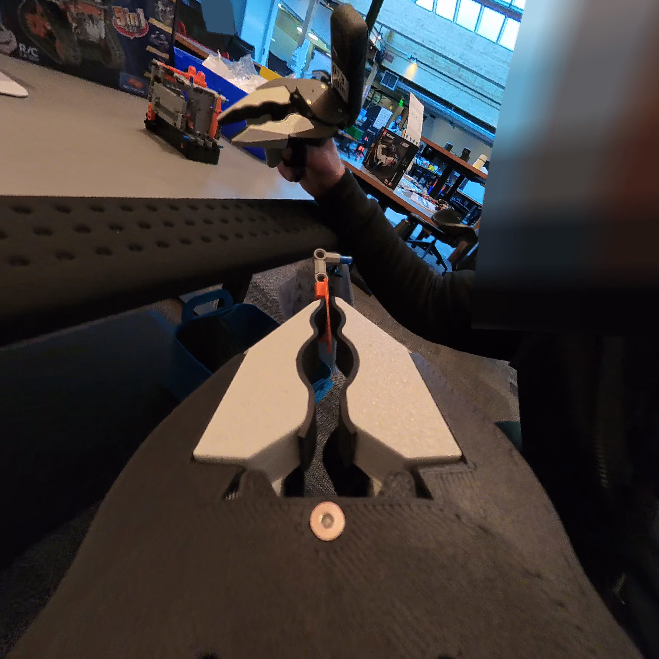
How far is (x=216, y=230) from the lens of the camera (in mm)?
282

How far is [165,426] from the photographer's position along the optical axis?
2.77 inches

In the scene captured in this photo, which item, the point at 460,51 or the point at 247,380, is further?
the point at 460,51

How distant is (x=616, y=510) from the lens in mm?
240

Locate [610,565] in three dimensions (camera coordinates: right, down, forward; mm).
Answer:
(242, 203, 238)

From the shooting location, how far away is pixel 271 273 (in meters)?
1.700

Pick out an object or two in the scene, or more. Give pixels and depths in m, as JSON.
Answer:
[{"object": "printed box", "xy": [82, 39], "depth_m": 0.471}]

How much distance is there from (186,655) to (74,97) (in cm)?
67.1

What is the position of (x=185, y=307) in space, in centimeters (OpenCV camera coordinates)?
(-40.9, -6.2, 78.8)

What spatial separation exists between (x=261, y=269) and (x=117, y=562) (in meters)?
0.296

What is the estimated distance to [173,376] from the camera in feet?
2.659

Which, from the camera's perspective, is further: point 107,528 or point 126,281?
point 126,281

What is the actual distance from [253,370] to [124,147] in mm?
468

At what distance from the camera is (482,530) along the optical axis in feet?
0.157

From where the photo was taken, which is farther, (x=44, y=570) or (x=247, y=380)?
(x=44, y=570)

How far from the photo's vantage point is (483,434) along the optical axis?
68mm

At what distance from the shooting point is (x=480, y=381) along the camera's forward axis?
6.125 ft

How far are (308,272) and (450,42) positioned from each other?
21.342 feet
